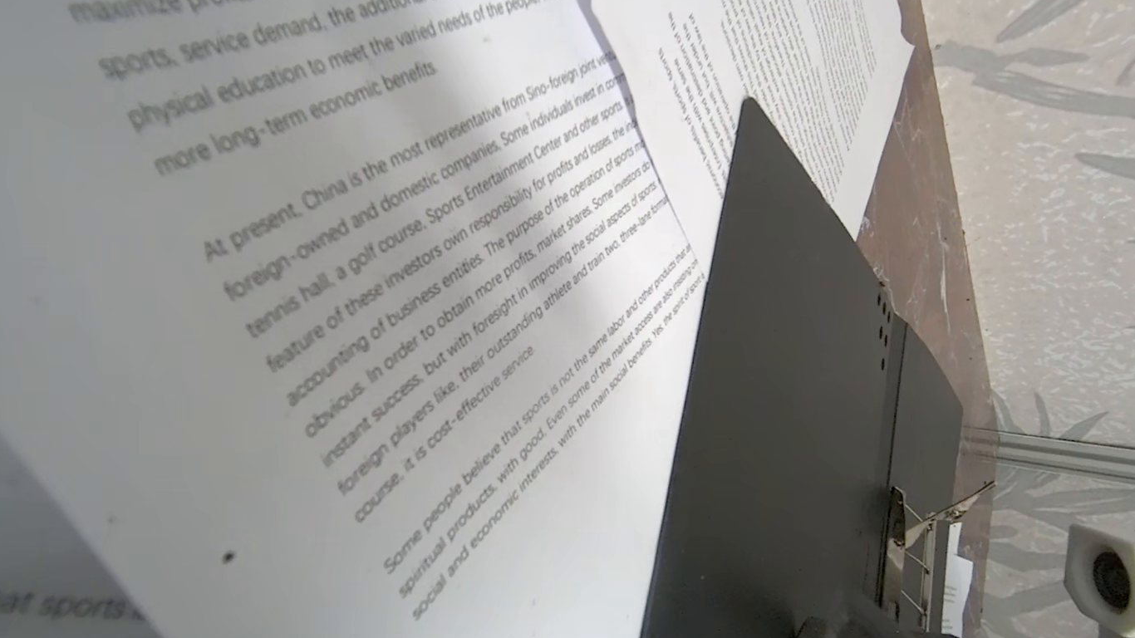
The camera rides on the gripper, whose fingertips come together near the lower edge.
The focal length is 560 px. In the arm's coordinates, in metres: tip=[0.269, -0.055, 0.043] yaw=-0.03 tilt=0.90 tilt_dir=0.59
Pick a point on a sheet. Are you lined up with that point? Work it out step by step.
Sheet: at (745, 2)
Spot straight below the gripper: (428, 566)
Offset right in the image ≈ 0.144 m
Offset up in the image ≈ 0.164 m
Image right, in the arm's axes = (cos(yaw), sin(yaw)) = (cos(-0.03), sin(-0.03)) = (1.000, -0.030)
Image up, in the arm's axes = (-sin(yaw), cos(yaw)) = (0.030, 1.000)
Move = offset right * image right + offset up * image up = 0.144 * (1.000, -0.030) + 0.164 * (0.030, 1.000) = (0.149, 0.160) m
New position = tip + move = (0.269, -0.055) + (0.149, 0.160) = (0.418, 0.105) m
Distance to move = sqrt(0.149^2 + 0.160^2) = 0.219 m
Lined up (within 0.02 m)? 0.219 >= 0.02, so no
